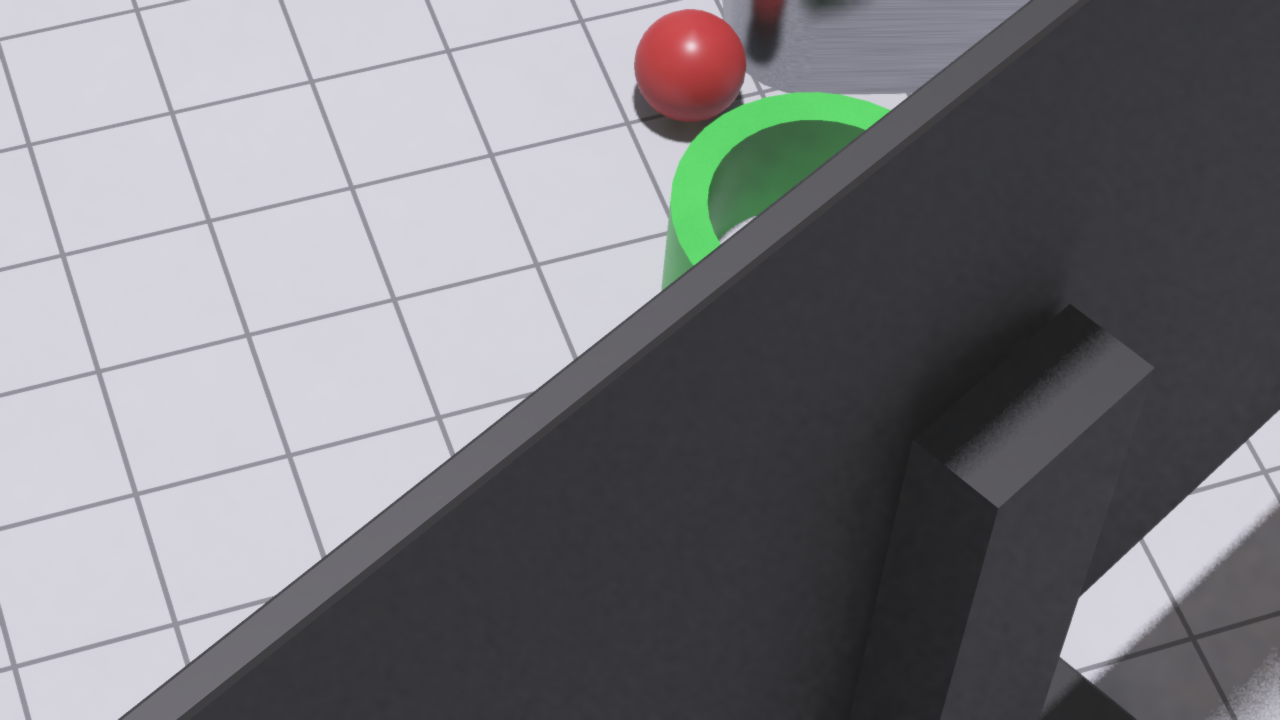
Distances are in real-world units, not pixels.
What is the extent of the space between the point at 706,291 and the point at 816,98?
0.502 meters

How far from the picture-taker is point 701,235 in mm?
1004

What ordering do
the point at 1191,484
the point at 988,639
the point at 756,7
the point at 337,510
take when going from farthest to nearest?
1. the point at 756,7
2. the point at 337,510
3. the point at 1191,484
4. the point at 988,639

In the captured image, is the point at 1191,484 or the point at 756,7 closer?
the point at 1191,484

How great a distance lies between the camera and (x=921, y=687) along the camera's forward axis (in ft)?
2.433

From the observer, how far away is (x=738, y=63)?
42.31 inches

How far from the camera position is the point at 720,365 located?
1.869 ft

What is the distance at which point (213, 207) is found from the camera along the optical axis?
1061 millimetres

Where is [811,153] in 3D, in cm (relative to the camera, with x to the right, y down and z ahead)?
(5.9, -7.1, 105.1)

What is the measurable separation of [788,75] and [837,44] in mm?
24

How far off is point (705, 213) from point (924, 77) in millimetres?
134

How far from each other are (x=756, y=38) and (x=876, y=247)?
1.672ft

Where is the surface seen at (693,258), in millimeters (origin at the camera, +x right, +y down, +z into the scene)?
(17, -33, 999)

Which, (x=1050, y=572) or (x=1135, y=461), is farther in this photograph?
(x=1135, y=461)

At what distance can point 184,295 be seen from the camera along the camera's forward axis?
40.86 inches

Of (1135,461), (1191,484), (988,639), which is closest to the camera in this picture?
(988,639)

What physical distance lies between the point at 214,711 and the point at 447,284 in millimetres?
556

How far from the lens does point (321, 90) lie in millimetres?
1095

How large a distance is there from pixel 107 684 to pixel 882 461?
0.358 meters

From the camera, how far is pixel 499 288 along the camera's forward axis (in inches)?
41.23

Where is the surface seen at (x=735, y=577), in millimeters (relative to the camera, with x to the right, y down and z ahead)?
(20, 46, 650)

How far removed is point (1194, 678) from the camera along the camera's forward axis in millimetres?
972
